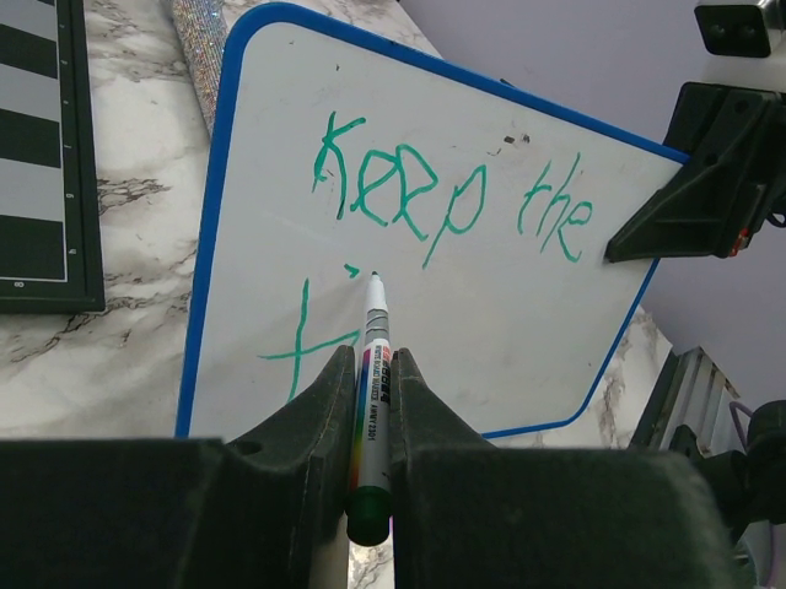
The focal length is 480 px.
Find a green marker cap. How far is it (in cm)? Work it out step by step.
Pixel: (370, 502)
Edge pixels: (369, 486), (369, 546)
Span in the image = 546 − 486 = 60 px
Physical span ≈ 1.1 cm
Distance from the camera = focal length × physical span / span in the image = 480 × 1.1 / 60 = 8.8 cm
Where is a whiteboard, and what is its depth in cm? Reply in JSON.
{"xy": [366, 156], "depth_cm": 19.7}
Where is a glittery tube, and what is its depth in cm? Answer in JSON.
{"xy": [200, 25], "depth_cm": 36.7}
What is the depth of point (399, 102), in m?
0.19
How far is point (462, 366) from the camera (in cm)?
28.5
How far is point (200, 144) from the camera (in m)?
0.35
